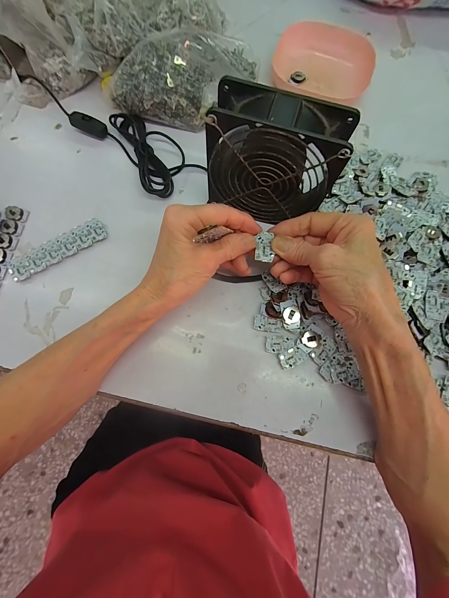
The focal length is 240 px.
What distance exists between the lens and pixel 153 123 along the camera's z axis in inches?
12.76

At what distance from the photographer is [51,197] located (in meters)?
0.29

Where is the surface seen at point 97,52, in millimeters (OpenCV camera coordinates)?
(-160, -310, 304)

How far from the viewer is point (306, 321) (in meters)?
0.25

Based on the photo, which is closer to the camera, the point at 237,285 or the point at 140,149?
the point at 237,285

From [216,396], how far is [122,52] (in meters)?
0.42

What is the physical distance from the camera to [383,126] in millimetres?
342

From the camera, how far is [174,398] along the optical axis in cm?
24.0

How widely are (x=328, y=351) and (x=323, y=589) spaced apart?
1.15 meters

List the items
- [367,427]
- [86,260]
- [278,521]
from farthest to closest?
[278,521], [86,260], [367,427]

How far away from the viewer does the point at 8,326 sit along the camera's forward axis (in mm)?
251

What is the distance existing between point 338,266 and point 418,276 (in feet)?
0.45

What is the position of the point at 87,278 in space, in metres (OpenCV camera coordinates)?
(-0.152, -0.023, 0.269)

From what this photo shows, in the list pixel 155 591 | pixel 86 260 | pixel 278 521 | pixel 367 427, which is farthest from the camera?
pixel 278 521

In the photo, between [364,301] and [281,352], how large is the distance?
98 mm

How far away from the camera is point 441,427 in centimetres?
18.2

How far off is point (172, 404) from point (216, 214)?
18.5cm

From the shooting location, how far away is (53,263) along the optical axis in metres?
0.27

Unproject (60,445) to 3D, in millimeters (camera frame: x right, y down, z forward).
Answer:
(-639, 572, 944)

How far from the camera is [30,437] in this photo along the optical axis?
0.664ft

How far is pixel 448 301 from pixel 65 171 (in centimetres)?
46.6

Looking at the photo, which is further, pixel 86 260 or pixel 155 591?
pixel 86 260

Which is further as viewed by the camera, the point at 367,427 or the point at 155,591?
the point at 367,427
